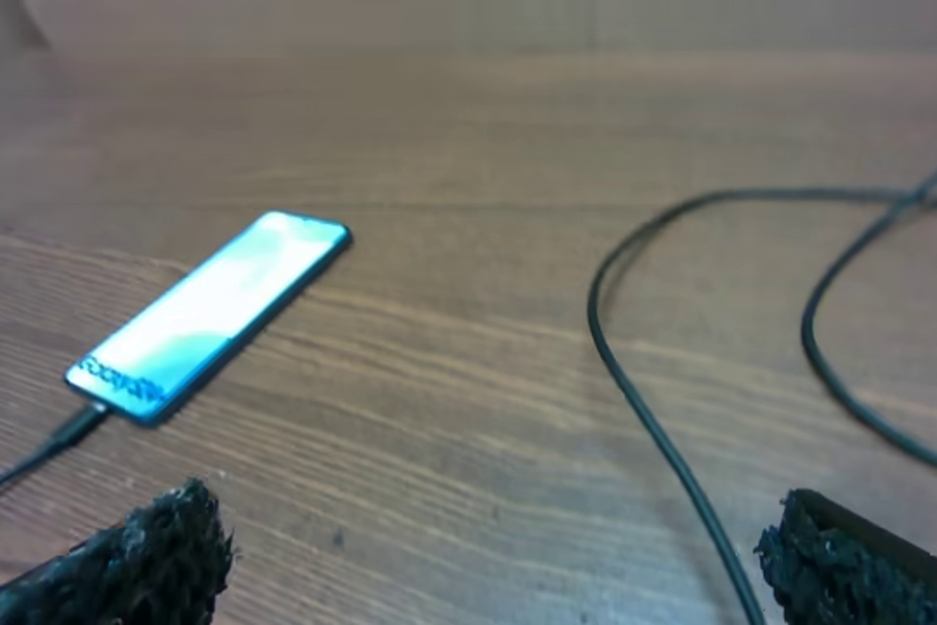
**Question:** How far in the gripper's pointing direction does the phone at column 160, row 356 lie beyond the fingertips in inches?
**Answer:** 7.0

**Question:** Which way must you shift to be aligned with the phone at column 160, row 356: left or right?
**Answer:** left

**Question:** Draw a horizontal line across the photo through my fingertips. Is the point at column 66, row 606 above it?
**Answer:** no

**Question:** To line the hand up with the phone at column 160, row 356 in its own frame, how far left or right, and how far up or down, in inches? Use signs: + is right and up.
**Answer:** (-7.1, -2.8)

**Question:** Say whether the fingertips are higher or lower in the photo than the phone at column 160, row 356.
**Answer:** lower

